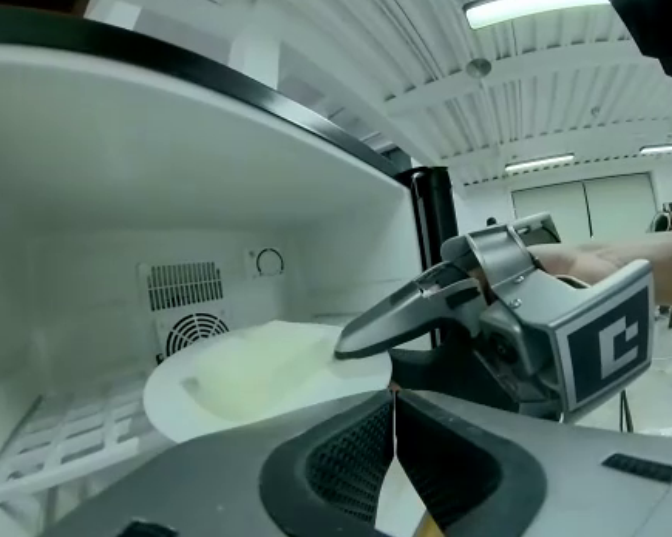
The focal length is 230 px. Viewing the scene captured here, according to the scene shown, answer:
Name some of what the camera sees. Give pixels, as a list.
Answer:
- plate (254,372)

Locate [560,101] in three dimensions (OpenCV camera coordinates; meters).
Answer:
(3.358, -2.840, 2.178)

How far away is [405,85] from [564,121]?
3.319m

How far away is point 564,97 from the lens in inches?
81.61

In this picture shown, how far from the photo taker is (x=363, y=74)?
2361 millimetres

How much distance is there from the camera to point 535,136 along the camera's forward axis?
132.22 inches

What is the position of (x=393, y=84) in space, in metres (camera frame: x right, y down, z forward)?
(0.605, -2.386, 2.509)

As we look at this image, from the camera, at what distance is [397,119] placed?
9.916ft

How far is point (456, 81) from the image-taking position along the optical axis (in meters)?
2.198

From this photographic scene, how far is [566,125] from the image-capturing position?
8.982 feet

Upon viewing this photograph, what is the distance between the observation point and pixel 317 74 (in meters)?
1.992

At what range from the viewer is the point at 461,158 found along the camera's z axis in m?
4.518
